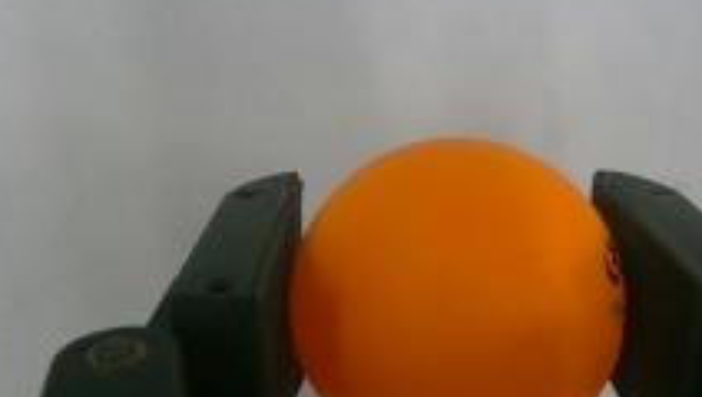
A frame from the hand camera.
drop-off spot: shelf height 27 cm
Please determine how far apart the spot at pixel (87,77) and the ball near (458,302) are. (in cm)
9.9 centimeters.

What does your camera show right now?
An orange ball sits between the two dark jaws of my gripper, against a plain pale grey background.

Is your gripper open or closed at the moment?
Partly open, around a ball.

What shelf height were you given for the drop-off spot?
The shelf height I was given for the drop-off spot is 27 cm.

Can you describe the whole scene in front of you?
A smooth orange ball with some dark markings on its right side is between my two dark gripper jaws. The left jaw has a round fastener near its base. Behind everything is a plain, light grey surface with nothing else on it.

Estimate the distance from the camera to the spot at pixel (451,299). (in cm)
8.5 centimeters.

